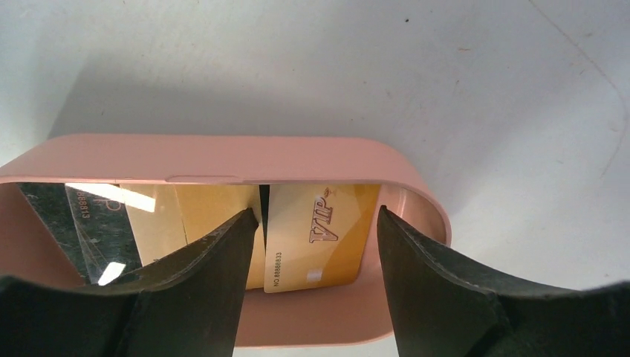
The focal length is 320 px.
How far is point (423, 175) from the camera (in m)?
0.162
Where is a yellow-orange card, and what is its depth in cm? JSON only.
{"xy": [320, 213], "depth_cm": 15.1}
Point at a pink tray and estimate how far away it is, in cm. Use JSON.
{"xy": [337, 315], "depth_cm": 17.6}
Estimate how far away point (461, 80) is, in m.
0.138
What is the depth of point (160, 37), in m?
0.120
